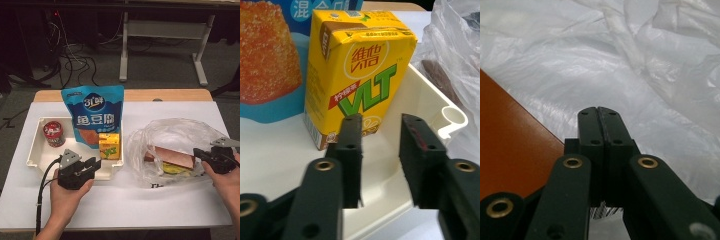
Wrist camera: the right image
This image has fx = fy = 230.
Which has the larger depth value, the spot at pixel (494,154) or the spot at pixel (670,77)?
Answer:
The spot at pixel (670,77).
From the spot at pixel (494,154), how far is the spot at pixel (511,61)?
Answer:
~5.7 inches.
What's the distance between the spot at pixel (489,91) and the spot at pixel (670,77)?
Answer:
~5.8 inches.
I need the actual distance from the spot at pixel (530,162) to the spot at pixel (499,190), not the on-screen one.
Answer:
~0.6 inches.
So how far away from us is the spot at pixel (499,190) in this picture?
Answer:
~3.4 inches.
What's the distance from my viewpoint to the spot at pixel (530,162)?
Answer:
~3.6 inches.
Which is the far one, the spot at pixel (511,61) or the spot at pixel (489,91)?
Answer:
The spot at pixel (511,61).
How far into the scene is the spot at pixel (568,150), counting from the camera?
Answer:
~3.5 inches.
